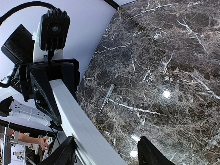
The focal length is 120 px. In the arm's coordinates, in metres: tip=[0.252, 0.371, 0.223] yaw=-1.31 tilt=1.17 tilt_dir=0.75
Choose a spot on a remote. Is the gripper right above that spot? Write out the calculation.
Remote: pixel (74, 117)
Where the gripper would land: (107, 142)
Error right in the picture ≈ -0.015 m
Error up in the picture ≈ 0.022 m
Picture right, in the arm's axes = (cos(yaw), sin(yaw)) = (cos(-1.31), sin(-1.31)) = (0.258, -0.966)
Picture up, in the arm's axes = (-sin(yaw), cos(yaw)) = (0.966, 0.258)
Move = error right × picture right + error up × picture up = -0.015 × (0.258, -0.966) + 0.022 × (0.966, 0.258) = (0.017, 0.020) m
Target = tip + move = (0.252, 0.371) + (0.017, 0.020) = (0.269, 0.391) m
Distance to move = √(0.017² + 0.020²) = 0.026 m
Lined up (within 0.02 m)? 0.026 ≥ 0.02, so no
